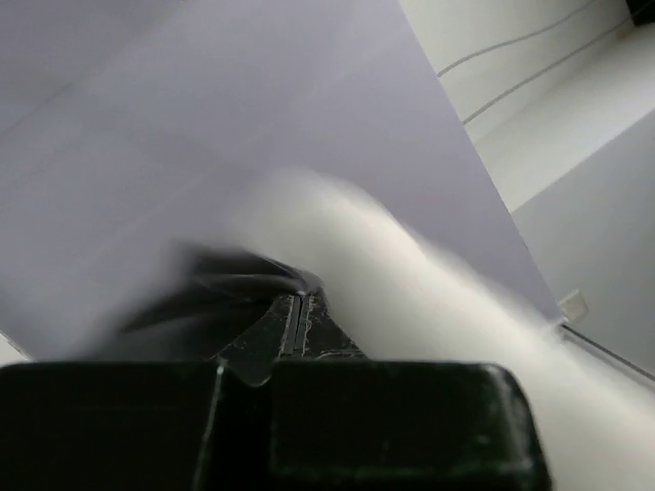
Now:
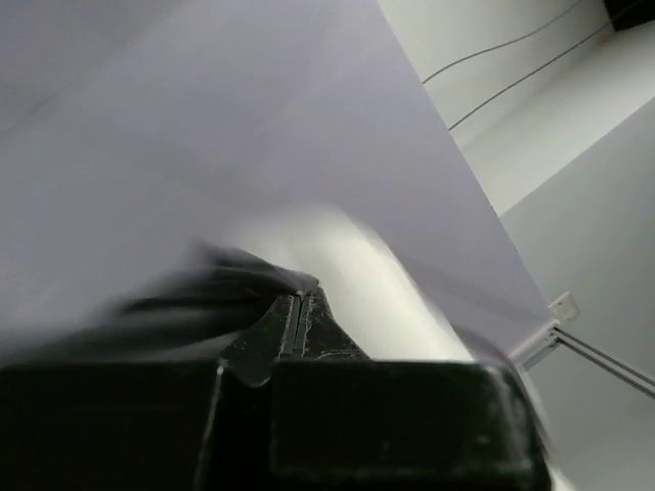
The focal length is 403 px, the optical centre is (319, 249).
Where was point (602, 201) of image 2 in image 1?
[615, 199]
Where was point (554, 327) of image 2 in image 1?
[562, 325]
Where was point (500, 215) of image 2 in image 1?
[512, 211]
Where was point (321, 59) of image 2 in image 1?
[337, 52]
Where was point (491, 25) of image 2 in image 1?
[508, 18]
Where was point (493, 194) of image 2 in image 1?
[505, 190]
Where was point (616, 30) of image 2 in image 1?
[637, 25]
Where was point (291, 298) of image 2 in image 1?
on the gripper
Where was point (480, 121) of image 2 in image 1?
[494, 116]
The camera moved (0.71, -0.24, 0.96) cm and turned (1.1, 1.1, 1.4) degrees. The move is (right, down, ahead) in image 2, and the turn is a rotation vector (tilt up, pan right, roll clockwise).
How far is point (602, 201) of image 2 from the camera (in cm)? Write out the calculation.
Match in image 1: (615, 199)
Lens distortion: small
With the camera's turn undone = (615, 199) rotated by (-1.1, -1.1, -1.4) degrees = (601, 200)
Shift in x = 601 - 602 = -1 px, too small to triangulate
Estimated depth ≈ 102.2 cm
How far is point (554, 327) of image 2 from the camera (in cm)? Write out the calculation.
Match in image 1: (562, 325)
Lens distortion: small
With the camera's turn undone = (562, 325) rotated by (-1.1, -1.1, -1.4) degrees = (554, 326)
Shift in y = 326 - 327 = -1 px, too small to triangulate
Estimated depth ≈ 97.1 cm
